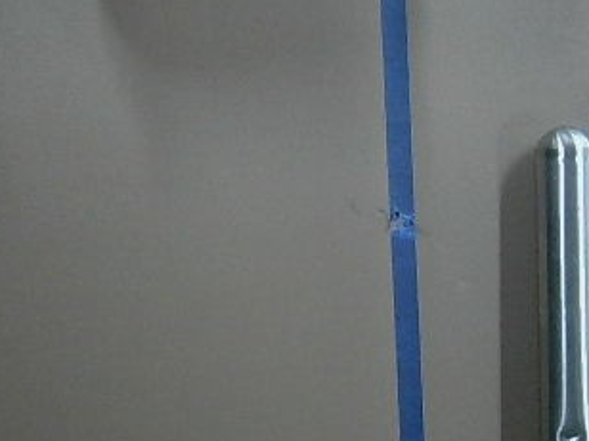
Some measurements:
Query: What depth would a depth sensor at the camera report for the surface at (x=305, y=191)?
Result: 355 millimetres
Query: Tell me the distance between the camera and the surface at (x=381, y=304).
Result: 355 millimetres
Query: Using depth, how far is the surface at (x=381, y=304) from the surface at (x=356, y=8)?
Result: 117 millimetres
